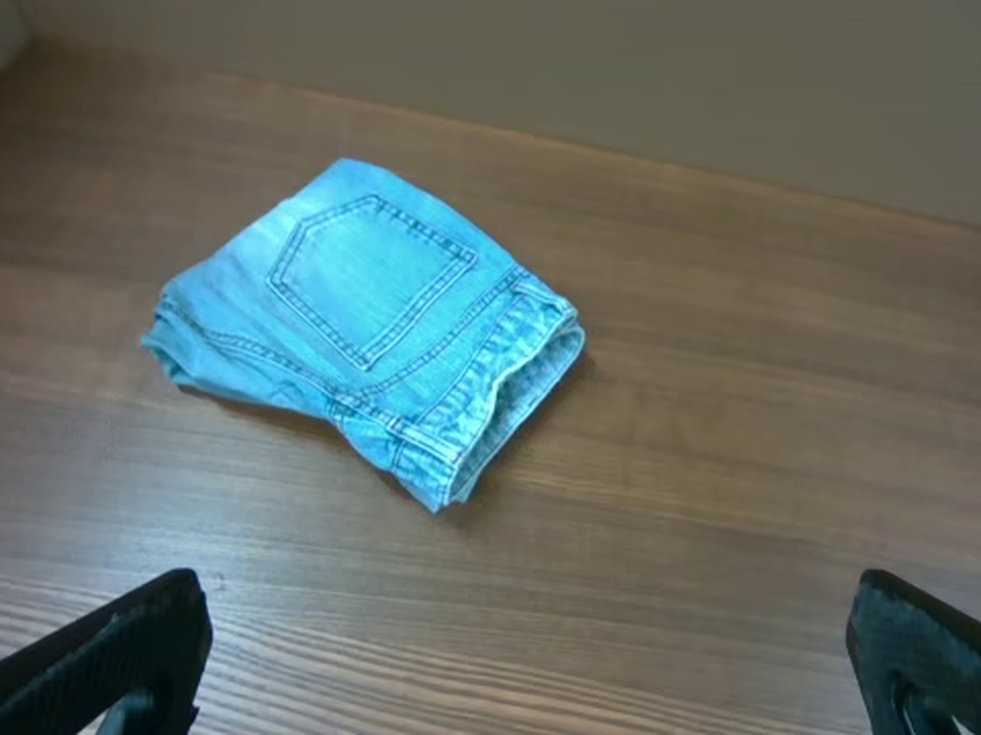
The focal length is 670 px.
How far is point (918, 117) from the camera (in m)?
0.599
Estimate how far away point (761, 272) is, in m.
0.619
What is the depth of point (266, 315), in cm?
46.7
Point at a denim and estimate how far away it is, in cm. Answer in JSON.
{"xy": [362, 317], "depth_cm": 49.6}
